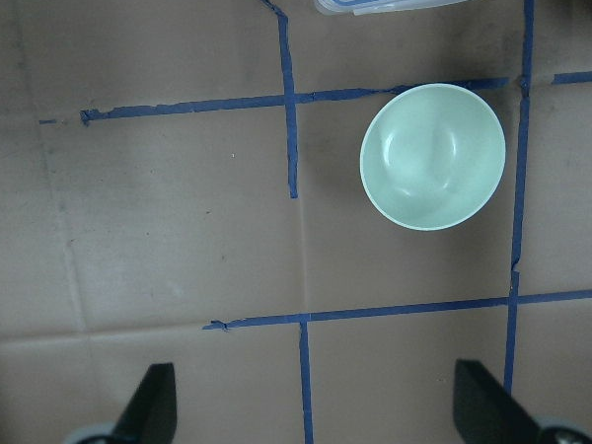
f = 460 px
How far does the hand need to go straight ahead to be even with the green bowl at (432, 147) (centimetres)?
31 centimetres
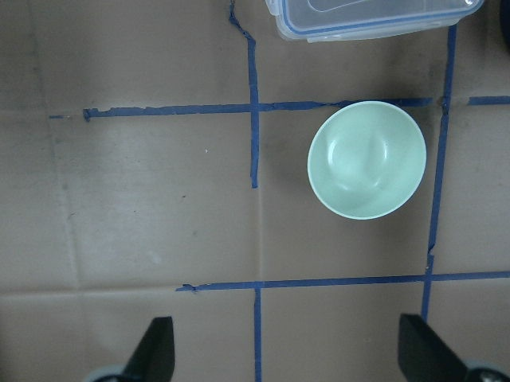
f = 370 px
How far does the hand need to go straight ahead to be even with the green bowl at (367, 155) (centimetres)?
31 centimetres
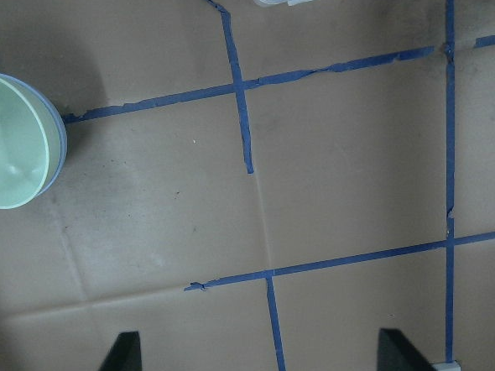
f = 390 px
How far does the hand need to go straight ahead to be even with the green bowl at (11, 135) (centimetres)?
29 centimetres
